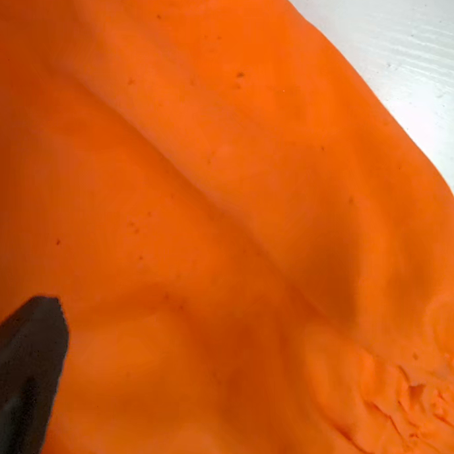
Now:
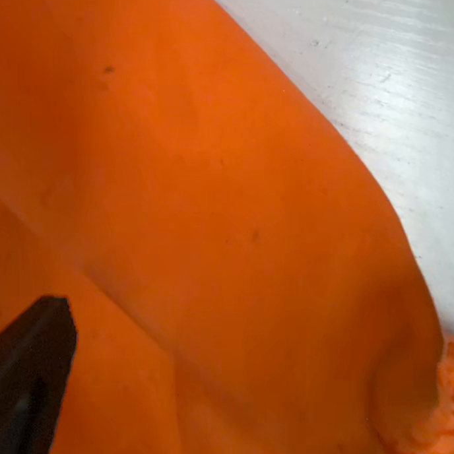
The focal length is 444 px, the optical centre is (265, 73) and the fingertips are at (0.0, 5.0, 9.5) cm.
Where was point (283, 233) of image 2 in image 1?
[370, 201]
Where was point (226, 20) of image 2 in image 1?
[323, 44]
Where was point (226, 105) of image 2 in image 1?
[321, 107]
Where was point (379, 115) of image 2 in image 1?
[437, 123]
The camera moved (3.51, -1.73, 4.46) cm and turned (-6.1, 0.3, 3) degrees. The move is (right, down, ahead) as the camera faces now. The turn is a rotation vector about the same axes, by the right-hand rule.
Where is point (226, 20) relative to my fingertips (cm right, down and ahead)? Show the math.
Same point in image 1: (323, 44)
Lens distortion: small
Corrected for the turn = (323, 44) rotated by (6.1, -0.3, -3) degrees = (319, -7)
Disparity in x = 319 − 226 = 93 px
Pixels from centre = 319 − 265 = 54 px
Depth = (focal length × move right − pixels from centre × move ahead) ÷ disparity = (444 × 3.51 − 54 × 4.46) ÷ 93 = (1558.44 − 240.84) ÷ 93 = 1317.6 ÷ 93 = 14.2 cm
Right of the camera = (x − centre x) × depth ÷ focal length = (226 − 265) × 14.2 ÷ 444 = -1.2 cm
Down from the camera = (y − centre y) × depth ÷ focal length = (20 − 73) × 14.2 ÷ 444 = -1.7 cm
Offset = (right, down, depth) − fingertips = (-1.2, -1.7, 14.2) − (0.0, 5.0, 9.5) = (-1.2, -6.7, 4.7) cm
Between the fingers? no
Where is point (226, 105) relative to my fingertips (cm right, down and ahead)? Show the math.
Same point in image 1: (321, 107)
Lens distortion: small
Corrected for the turn = (321, 107) rotated by (6.1, -0.3, -3) degrees = (319, 57)
Disparity in x = 319 − 226 = 93 px
Pixels from centre = 319 − 265 = 54 px
Depth = (focal length × move right − pixels from centre × move ahead) ÷ disparity = (444 × 3.51 − 54 × 4.46) ÷ 93 = (1558.44 − 240.84) ÷ 93 = 1317.6 ÷ 93 = 14.2 cm
Right of the camera = (x − centre x) × depth ÷ focal length = (226 − 265) × 14.2 ÷ 444 = -1.2 cm
Down from the camera = (y − centre y) × depth ÷ focal length = (105 − 73) × 14.2 ÷ 444 = 1.0 cm
Offset = (right, down, depth) − fingertips = (-1.2, 1.0, 14.2) − (0.0, 5.0, 9.5) = (-1.2, -4.0, 4.7) cm
Between the fingers? no
